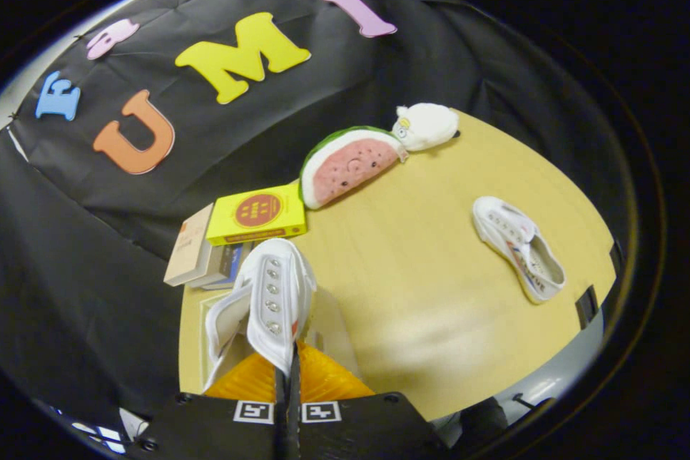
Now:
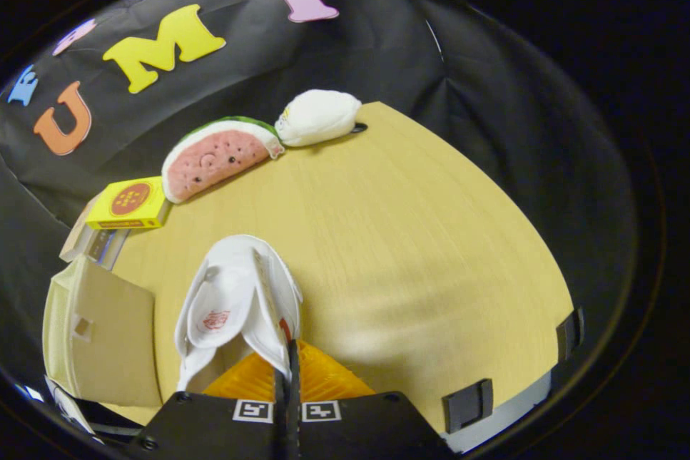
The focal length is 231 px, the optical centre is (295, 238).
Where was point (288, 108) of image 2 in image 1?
[404, 119]
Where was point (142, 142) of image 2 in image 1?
[238, 156]
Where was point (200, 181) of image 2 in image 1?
[347, 185]
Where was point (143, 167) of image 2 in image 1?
[242, 180]
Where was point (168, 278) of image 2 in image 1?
[353, 275]
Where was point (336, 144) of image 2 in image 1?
[446, 148]
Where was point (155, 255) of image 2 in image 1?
[319, 259]
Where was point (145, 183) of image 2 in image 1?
[269, 193]
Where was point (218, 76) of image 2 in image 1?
[313, 88]
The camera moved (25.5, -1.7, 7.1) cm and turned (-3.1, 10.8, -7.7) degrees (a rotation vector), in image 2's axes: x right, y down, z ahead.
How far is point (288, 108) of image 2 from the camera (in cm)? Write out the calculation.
Same point in image 1: (404, 119)
Lens distortion: too large to triangulate
Depth: about 42.7 cm
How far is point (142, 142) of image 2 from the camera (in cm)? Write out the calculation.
Same point in image 1: (238, 156)
Lens distortion: too large to triangulate
Depth: about 58.6 cm
